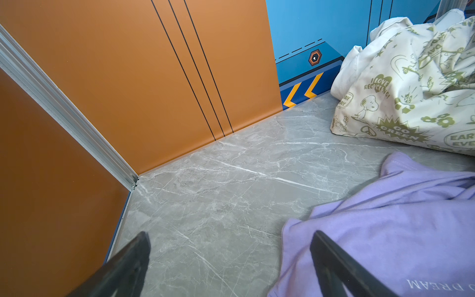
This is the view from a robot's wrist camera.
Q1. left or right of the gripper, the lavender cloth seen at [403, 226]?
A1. right

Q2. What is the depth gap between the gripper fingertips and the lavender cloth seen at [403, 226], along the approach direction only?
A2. about 9.3 centimeters

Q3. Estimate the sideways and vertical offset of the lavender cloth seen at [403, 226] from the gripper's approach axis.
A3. 23.5 centimeters to the right and 10.6 centimeters down

